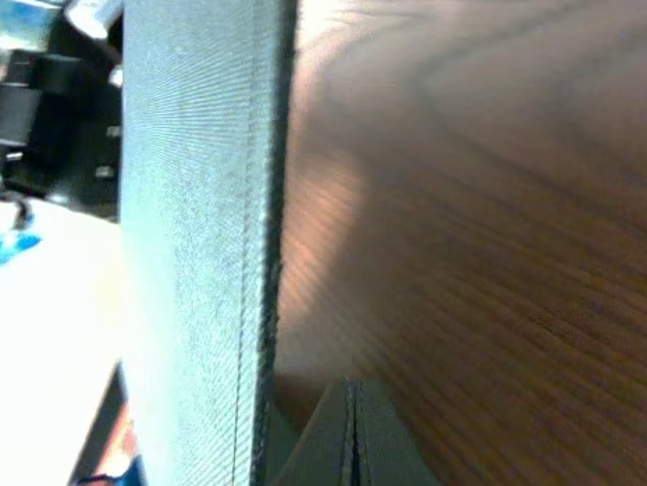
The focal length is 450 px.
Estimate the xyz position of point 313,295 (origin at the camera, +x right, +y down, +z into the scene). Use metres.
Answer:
(-0.005, 0.030, 0.255)

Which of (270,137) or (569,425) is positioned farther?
(569,425)

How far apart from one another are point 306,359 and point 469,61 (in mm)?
170

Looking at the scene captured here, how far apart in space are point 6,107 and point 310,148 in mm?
172

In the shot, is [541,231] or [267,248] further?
[541,231]

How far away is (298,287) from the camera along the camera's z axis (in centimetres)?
27.1

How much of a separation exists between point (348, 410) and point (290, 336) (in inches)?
7.39

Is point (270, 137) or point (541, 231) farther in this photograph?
point (541, 231)

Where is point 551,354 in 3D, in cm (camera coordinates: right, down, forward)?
(7.1, 3.5, 13.7)

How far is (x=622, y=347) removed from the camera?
0.121 m

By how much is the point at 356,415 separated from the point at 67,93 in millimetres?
212

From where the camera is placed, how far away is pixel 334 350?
0.736 ft

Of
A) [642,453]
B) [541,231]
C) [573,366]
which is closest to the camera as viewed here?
[642,453]

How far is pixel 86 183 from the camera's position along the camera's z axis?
22.6cm

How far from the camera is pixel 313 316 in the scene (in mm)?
249

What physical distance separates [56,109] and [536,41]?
0.215m

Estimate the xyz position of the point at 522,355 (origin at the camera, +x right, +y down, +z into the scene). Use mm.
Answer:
(65, 37, 144)

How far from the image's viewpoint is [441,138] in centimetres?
20.9

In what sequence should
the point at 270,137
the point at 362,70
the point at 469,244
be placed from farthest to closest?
the point at 362,70 > the point at 469,244 > the point at 270,137

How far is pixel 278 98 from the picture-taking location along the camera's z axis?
2.55 inches

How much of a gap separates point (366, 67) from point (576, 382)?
0.748 ft

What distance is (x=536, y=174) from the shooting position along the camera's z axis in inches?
6.35

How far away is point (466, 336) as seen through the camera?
6.47 inches
